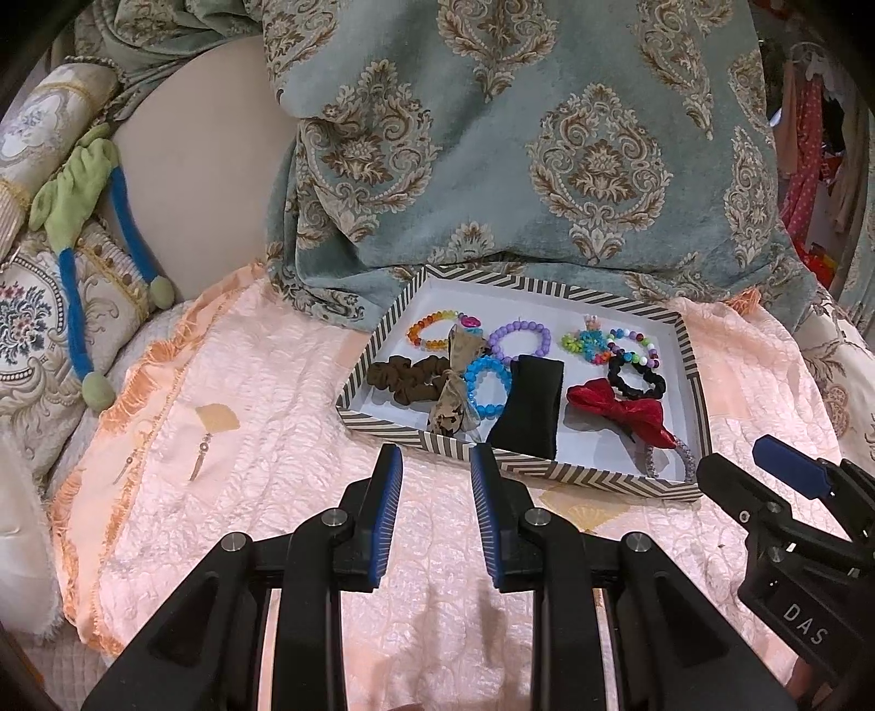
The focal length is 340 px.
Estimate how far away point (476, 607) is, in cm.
18.4
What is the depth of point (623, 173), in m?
0.34
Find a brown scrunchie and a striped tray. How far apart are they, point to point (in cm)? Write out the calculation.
Brown scrunchie: at (420, 381), depth ≈ 31.0 cm
Striped tray: at (676, 371), depth ≈ 30.9 cm
Difference across the image ≈ 28.3 cm
Depth difference = 31.0 − 30.9 = 0.1 cm
Distance = √(difference across the image² + depth difference²) = √(28.3² + 0.1²) = 28.3 cm
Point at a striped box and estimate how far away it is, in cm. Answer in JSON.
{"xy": [526, 465], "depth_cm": 23.8}
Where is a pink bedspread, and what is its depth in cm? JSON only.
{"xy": [436, 637], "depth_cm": 16.9}
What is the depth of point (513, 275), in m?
0.39
